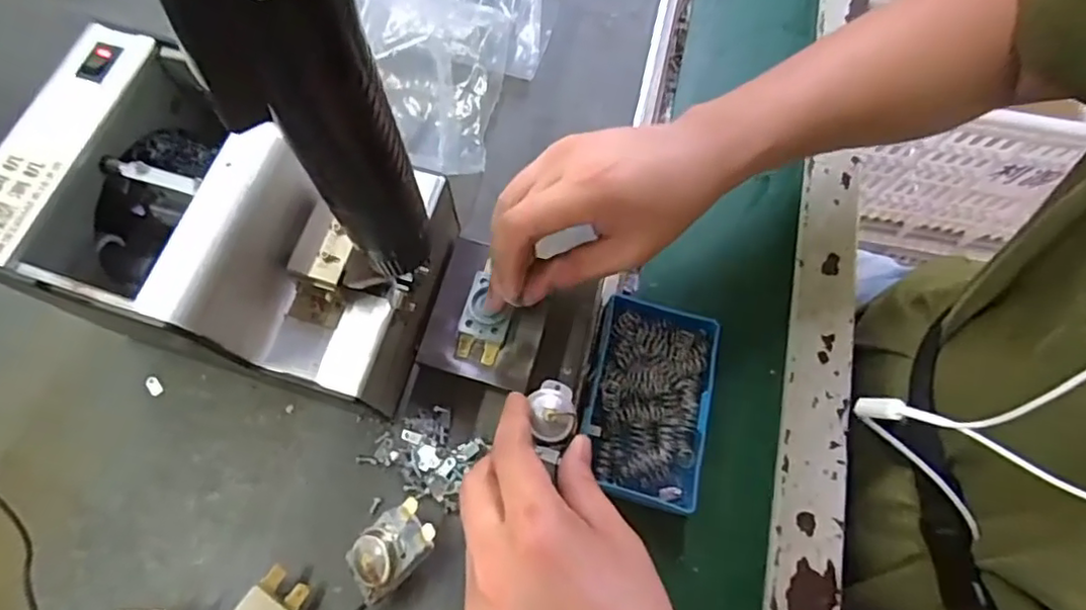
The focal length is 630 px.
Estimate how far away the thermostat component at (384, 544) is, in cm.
32.4
